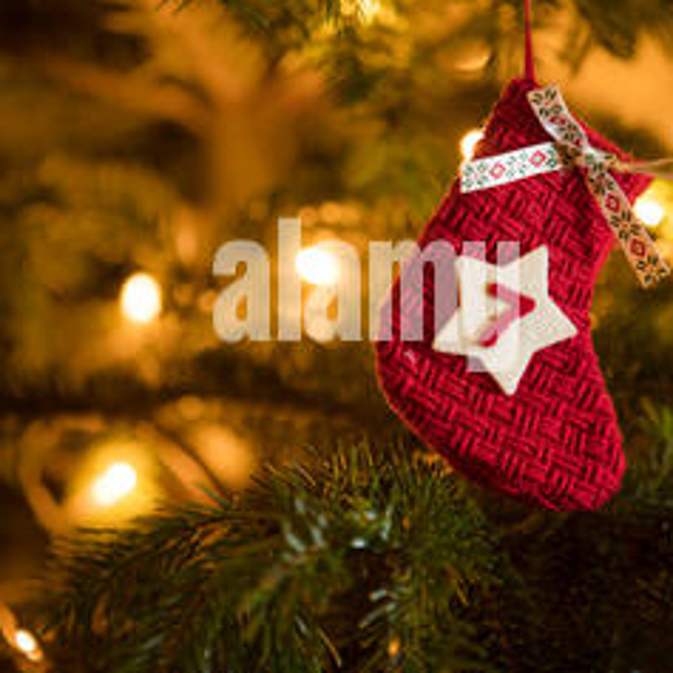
The longest side of the gold patterned ribbon bow is approximately 61mm.
The width across the white felt star works out to 36mm.
In this image, the depth of the gold patterned ribbon bow is roughly 308mm.
